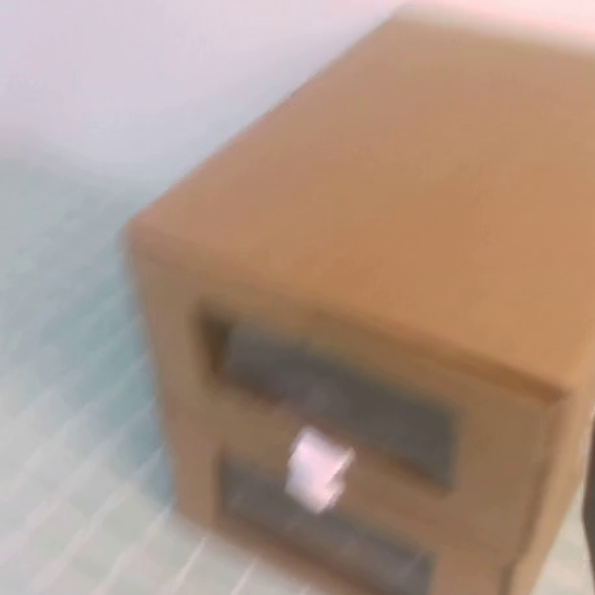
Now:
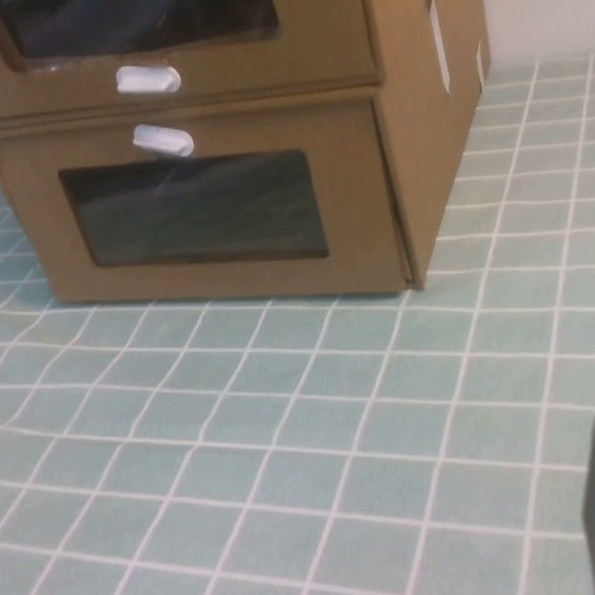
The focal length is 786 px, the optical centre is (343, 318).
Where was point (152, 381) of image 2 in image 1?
out of view
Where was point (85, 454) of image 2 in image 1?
out of view
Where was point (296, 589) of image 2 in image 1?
out of view
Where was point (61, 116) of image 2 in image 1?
[236, 426]
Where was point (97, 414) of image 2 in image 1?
out of view
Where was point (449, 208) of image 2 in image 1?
[548, 569]
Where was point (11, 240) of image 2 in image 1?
[152, 400]
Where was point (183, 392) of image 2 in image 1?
out of view
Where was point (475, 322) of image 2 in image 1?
out of view
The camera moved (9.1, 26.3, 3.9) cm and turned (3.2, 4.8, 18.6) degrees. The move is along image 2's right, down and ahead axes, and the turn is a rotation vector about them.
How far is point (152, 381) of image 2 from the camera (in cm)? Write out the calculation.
In image 1: out of view, so can't triangulate
Estimated depth ≈ 51.6 cm
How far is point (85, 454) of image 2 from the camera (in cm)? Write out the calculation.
In image 1: out of view, so can't triangulate
Estimated depth ≈ 47.6 cm
